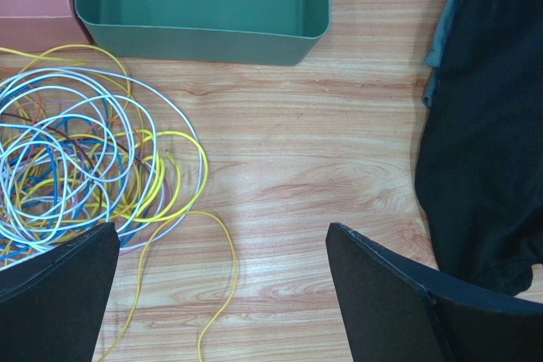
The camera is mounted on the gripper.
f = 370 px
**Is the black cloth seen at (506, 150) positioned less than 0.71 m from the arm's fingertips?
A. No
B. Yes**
B.

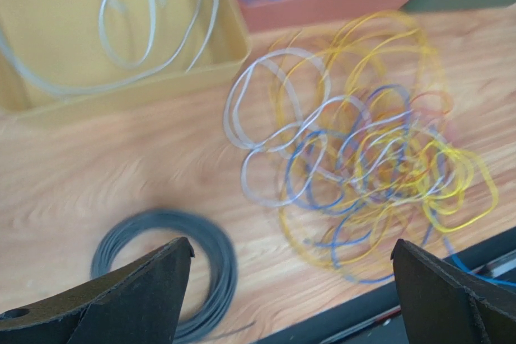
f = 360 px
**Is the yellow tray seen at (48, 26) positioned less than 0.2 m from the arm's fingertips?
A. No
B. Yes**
A.

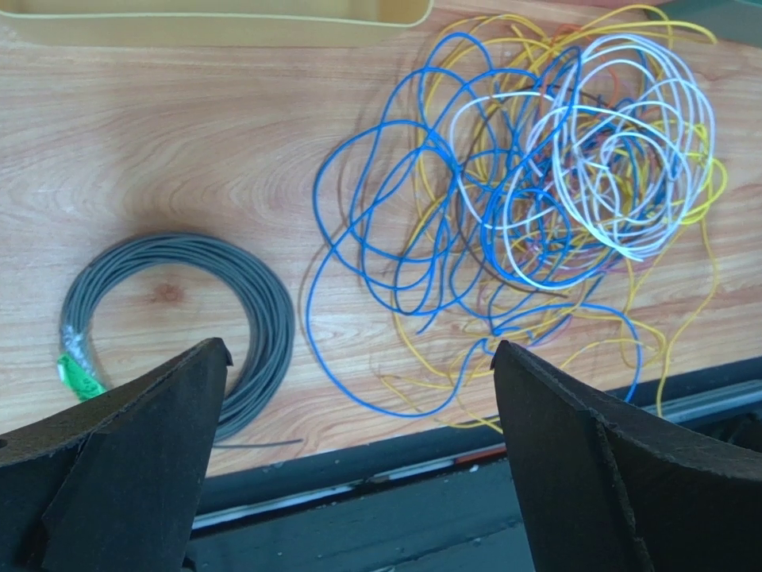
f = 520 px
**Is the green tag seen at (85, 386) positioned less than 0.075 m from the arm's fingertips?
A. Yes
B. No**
B.

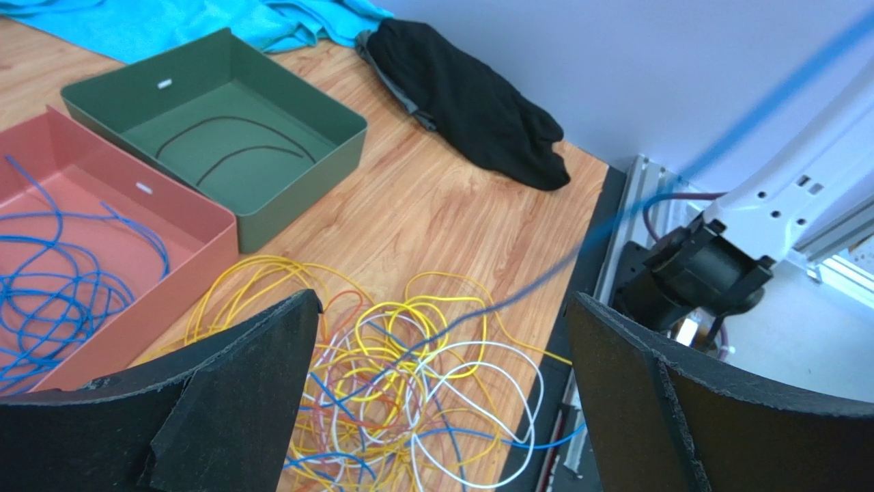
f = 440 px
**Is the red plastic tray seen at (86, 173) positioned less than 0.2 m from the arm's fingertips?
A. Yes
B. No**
B.

